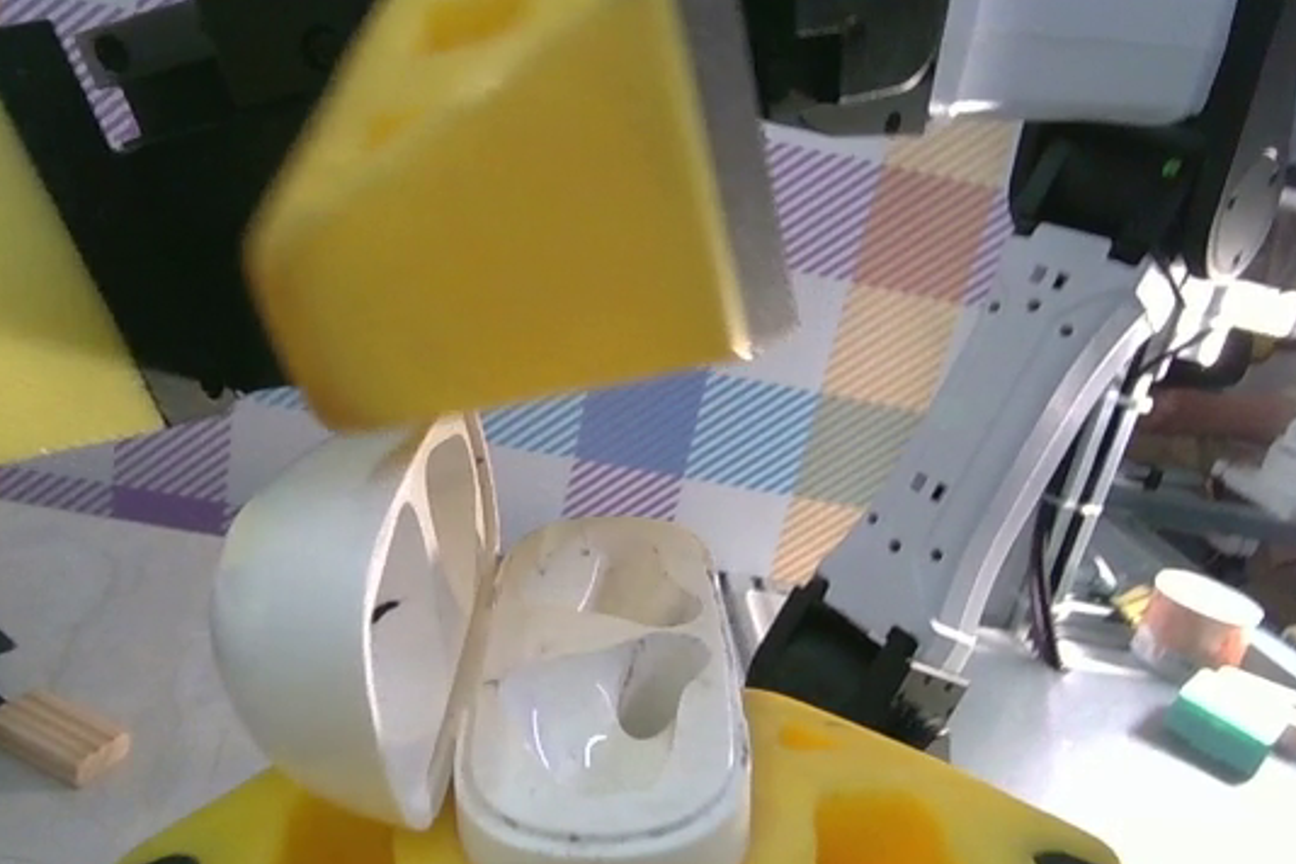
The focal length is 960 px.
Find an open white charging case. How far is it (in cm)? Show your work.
Position in the image: (595, 780)
Edges: (277, 482), (740, 859)
Size in pixels = √((740 - 277)² + (859 - 482)²) = 597 px
Actual size ≈ 4.0 cm
Distance from the camera = focal length × actual size / size in pixels = 960 × 4.0 / 597 = 6.4 cm
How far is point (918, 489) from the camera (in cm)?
41.6
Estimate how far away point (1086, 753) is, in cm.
62.4
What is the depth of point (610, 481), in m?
0.751
